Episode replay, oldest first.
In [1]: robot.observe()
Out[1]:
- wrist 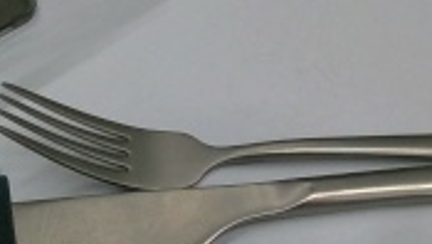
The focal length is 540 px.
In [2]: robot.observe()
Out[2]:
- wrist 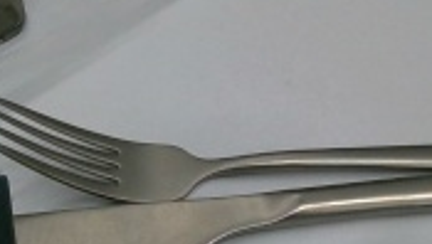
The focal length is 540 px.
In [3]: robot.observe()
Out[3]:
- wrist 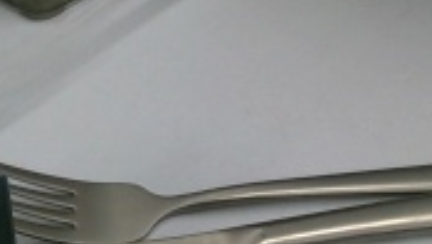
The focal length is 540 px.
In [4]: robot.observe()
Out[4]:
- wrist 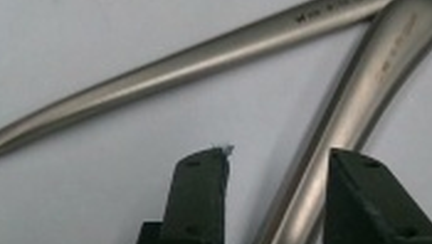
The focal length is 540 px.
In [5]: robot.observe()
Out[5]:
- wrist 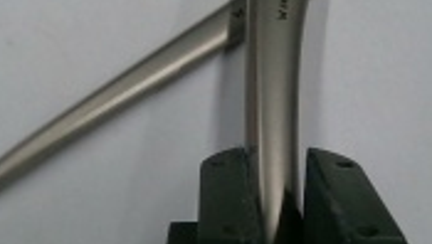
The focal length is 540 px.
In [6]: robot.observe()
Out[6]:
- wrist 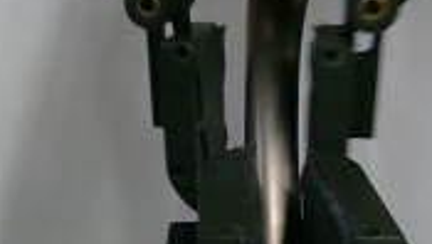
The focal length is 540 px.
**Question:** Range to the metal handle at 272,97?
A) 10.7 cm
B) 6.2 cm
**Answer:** A) 10.7 cm

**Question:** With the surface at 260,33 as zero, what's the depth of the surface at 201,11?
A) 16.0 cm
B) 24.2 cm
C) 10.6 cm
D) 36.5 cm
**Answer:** C) 10.6 cm

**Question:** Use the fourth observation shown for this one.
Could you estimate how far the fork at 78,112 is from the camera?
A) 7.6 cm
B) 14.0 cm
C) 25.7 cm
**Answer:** B) 14.0 cm

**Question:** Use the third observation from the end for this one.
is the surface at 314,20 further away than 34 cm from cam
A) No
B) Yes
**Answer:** A) No

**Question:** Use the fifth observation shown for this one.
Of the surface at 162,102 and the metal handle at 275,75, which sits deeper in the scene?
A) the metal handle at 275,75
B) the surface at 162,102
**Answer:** B) the surface at 162,102

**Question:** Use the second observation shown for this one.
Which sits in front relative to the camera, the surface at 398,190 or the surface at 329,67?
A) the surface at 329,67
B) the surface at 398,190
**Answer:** B) the surface at 398,190

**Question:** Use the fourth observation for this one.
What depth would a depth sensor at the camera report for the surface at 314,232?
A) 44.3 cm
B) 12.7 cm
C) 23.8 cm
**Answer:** B) 12.7 cm

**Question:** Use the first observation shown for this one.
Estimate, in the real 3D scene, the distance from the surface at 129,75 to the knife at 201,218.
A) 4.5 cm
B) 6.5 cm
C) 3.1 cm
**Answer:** B) 6.5 cm

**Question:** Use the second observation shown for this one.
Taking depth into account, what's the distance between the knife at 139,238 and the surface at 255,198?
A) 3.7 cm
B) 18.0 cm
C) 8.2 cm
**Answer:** A) 3.7 cm

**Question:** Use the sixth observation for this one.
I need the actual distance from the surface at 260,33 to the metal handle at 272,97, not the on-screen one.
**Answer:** 1.7 cm

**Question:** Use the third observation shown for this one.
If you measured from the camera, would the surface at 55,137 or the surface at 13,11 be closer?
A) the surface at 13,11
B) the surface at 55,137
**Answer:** B) the surface at 55,137

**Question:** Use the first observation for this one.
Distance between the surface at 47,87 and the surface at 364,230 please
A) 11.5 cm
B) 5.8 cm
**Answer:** A) 11.5 cm

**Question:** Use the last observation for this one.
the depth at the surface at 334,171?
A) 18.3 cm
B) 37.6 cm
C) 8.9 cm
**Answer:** C) 8.9 cm

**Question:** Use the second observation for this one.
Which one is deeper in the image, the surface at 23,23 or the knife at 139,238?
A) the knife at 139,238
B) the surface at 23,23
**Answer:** B) the surface at 23,23

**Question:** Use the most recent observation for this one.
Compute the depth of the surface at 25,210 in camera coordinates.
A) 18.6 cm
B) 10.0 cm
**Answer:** A) 18.6 cm

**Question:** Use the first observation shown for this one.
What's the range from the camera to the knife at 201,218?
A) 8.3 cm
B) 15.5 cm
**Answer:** B) 15.5 cm

